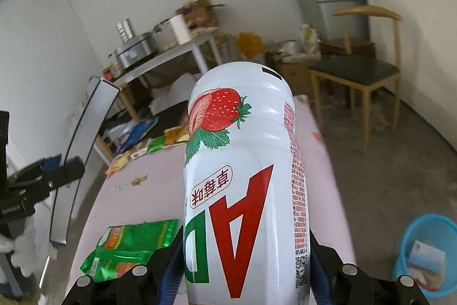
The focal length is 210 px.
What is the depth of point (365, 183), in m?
0.804
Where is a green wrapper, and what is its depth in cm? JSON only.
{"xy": [130, 247], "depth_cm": 30.8}
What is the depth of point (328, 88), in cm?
143.8
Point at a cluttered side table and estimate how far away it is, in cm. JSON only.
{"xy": [160, 55], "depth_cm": 94.3}
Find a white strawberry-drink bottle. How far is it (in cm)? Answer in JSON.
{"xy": [241, 166], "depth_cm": 8.6}
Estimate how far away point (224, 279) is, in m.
0.072
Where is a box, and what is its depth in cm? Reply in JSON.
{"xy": [83, 146], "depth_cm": 17.3}
